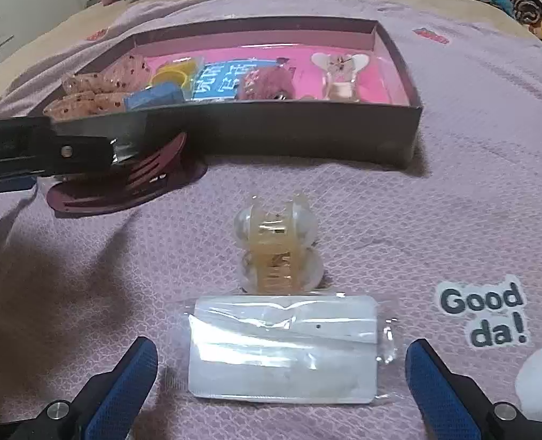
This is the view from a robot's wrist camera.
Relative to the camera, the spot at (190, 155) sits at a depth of 19 cm.
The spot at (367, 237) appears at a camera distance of 15 cm.
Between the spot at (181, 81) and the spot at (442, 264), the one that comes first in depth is the spot at (442, 264).
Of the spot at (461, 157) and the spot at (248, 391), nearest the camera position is the spot at (248, 391).
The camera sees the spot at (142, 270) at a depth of 15 cm.
